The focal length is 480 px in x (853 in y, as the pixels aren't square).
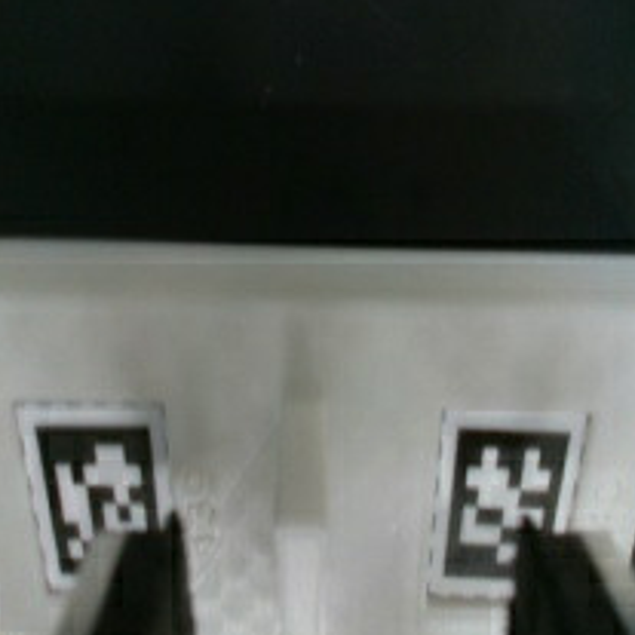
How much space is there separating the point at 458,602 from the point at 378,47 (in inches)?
2.46

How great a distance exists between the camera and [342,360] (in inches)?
3.26

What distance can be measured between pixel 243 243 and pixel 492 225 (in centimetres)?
4.5

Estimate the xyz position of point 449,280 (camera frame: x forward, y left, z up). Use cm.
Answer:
(8.3, -2.3, 0.4)

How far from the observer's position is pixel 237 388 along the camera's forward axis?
8.4 centimetres

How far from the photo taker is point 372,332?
0.081 metres

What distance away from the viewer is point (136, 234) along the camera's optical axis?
89 mm

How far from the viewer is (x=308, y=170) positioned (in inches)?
3.36

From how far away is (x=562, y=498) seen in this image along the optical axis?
0.295 feet

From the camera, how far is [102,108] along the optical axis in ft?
0.272

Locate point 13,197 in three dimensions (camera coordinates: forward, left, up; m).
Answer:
(0.087, 0.054, 0.012)

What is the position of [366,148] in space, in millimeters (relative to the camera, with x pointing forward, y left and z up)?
(84, -9, 17)

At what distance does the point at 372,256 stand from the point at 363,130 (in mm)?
13

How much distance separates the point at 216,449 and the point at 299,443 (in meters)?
0.018

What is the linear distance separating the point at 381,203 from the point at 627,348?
0.043 meters

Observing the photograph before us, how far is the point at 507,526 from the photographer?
9.2 cm

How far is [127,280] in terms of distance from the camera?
82 millimetres
